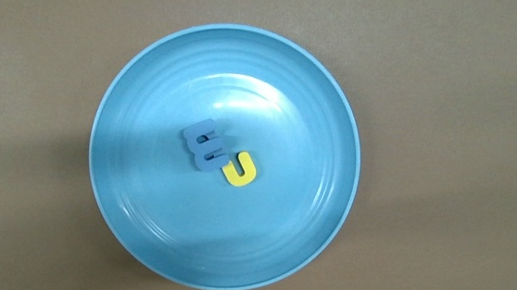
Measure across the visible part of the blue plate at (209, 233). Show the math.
True size ≈ 19.5 cm
Edges: (90, 157), (359, 157)
Size in the image = 359 - 90 = 269 px
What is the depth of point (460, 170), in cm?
29.4
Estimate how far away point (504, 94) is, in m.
0.28
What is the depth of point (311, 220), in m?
0.29
